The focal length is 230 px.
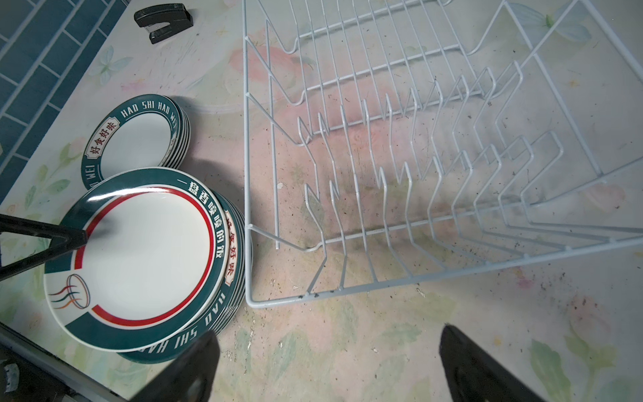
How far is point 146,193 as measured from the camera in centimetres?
28.8

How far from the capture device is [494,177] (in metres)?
0.281

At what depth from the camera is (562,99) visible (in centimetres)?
29.2

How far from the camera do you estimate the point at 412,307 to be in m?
0.257

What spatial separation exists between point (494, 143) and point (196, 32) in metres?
0.599

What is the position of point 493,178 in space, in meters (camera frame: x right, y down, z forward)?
(0.188, -0.034, 0.256)

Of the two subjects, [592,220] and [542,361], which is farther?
[592,220]

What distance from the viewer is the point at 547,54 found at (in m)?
0.316

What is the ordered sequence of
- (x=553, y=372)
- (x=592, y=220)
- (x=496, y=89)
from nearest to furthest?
(x=553, y=372), (x=592, y=220), (x=496, y=89)

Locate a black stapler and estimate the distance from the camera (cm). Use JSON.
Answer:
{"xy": [163, 21], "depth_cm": 47.6}

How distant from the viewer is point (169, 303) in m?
0.267

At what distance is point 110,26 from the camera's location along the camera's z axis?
59.4 centimetres

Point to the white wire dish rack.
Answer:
[417, 156]

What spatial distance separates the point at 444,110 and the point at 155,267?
0.434 m

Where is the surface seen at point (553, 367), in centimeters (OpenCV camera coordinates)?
(22.1, 14.3, 21.9)

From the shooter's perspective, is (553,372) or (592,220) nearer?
(553,372)

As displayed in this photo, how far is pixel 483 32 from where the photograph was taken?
0.345m

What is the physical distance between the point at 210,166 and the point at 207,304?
213 millimetres

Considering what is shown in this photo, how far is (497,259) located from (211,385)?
290 millimetres
